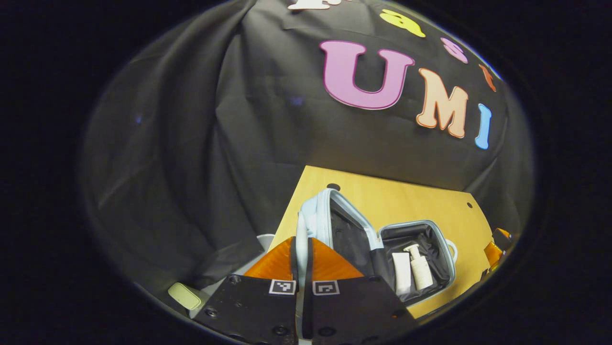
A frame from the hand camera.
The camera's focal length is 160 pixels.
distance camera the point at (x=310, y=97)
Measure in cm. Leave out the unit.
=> 49.4
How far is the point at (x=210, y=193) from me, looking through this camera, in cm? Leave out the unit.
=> 60.9
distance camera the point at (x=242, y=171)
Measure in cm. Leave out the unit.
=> 70.9
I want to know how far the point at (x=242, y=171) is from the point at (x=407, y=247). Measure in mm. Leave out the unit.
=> 761
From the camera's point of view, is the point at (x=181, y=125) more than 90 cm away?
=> No.
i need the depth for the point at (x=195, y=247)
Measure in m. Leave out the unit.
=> 0.574
